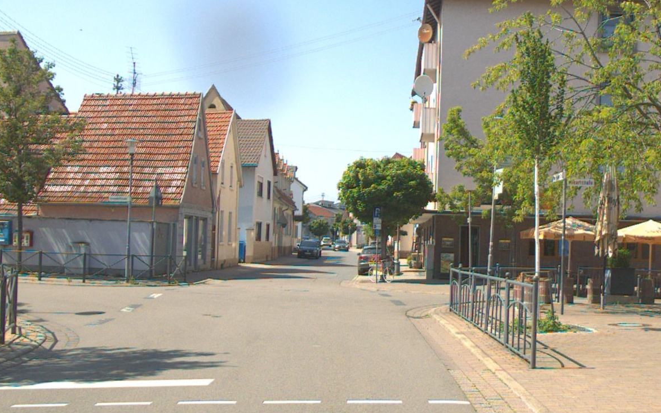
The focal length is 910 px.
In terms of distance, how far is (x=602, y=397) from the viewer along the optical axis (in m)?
8.32

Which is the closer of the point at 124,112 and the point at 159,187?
the point at 159,187

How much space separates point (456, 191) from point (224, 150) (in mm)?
15050

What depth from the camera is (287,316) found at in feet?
62.6

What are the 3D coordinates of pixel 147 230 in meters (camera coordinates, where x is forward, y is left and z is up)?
(33.73, 6.63, -0.84)

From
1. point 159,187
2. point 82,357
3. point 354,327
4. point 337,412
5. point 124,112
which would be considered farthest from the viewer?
point 124,112

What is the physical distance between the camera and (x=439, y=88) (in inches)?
1622

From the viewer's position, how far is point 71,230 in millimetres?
34651

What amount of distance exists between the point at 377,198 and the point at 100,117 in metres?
13.7

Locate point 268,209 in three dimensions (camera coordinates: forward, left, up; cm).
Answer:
(6395, 429, -22)

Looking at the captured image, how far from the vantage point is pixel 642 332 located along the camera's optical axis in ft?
46.9

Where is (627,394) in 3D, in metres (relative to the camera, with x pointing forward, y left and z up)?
(8.41, -2.81, -1.70)

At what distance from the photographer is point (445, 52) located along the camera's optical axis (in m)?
40.5

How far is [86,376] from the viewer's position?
1047 cm

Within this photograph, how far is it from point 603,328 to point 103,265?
23352mm

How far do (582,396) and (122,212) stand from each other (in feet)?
106

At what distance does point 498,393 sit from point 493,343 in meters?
4.31

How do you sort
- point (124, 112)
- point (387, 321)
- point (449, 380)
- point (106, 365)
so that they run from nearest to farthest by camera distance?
1. point (449, 380)
2. point (106, 365)
3. point (387, 321)
4. point (124, 112)

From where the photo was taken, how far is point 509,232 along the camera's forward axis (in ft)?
131

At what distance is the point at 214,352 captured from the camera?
500 inches

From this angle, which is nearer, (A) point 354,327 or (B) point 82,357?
(B) point 82,357

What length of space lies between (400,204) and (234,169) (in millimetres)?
15223

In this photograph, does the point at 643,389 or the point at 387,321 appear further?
the point at 387,321
